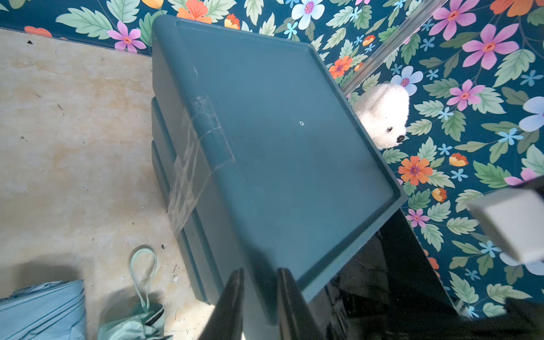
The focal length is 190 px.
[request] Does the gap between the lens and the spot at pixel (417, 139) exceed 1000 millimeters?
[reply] No
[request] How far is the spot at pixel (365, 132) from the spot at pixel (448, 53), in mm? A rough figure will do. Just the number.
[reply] 574
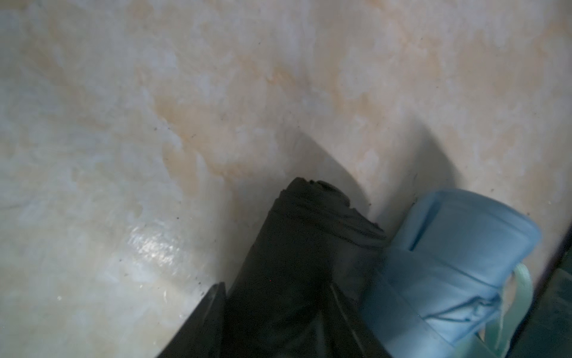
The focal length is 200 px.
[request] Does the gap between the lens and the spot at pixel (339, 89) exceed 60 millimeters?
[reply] Yes
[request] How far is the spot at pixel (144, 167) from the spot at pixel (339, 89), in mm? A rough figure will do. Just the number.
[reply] 122
